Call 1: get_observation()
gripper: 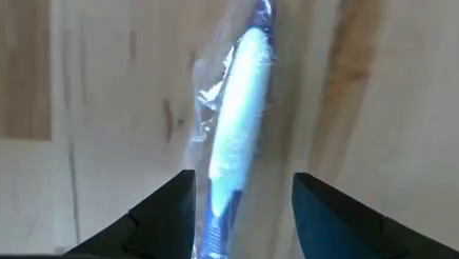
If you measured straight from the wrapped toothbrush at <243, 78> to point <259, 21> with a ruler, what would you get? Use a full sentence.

Between the wrapped toothbrush at <243, 78> and point <259, 21>, the distance is 1.8 cm.

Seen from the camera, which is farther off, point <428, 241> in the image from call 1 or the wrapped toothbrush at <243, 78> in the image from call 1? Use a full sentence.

Of point <428, 241> in the image from call 1 and the wrapped toothbrush at <243, 78> in the image from call 1, the camera is farther from the wrapped toothbrush at <243, 78> in the image from call 1.

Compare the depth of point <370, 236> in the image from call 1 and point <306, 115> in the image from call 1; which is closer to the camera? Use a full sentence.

Of point <370, 236> in the image from call 1 and point <306, 115> in the image from call 1, nearest the camera position is point <370, 236> in the image from call 1.

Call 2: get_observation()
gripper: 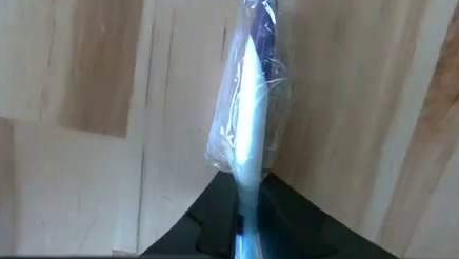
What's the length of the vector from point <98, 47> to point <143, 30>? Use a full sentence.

The segment joining point <98, 47> and point <143, 30> has a length of 1.4 cm.

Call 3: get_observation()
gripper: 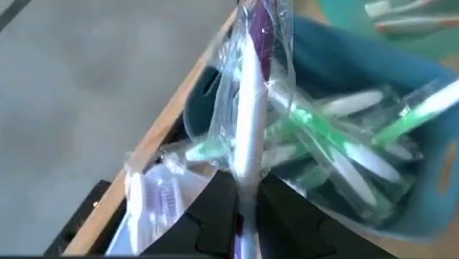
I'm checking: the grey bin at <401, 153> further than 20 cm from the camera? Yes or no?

Yes.

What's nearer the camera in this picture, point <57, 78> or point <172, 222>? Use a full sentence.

Between point <57, 78> and point <172, 222>, the lens is nearest to point <172, 222>.

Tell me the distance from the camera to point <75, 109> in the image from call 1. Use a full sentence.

The picture puts point <75, 109> in the image from call 1 at a depth of 10.4 cm.

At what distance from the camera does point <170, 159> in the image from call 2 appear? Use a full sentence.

The scene depth at point <170, 159> in the image from call 2 is 10.4 cm.

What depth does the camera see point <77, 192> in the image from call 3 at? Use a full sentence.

Point <77, 192> in the image from call 3 is at a depth of 116.4 cm.

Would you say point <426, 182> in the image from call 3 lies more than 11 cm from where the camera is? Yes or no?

Yes.

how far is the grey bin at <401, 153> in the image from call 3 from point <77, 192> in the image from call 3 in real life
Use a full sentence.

The grey bin at <401, 153> in the image from call 3 lies at a distance from point <77, 192> in the image from call 3 of about 112.4 cm.

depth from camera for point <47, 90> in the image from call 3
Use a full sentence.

The distance from the camera to point <47, 90> in the image from call 3 comes out to 133.9 cm.

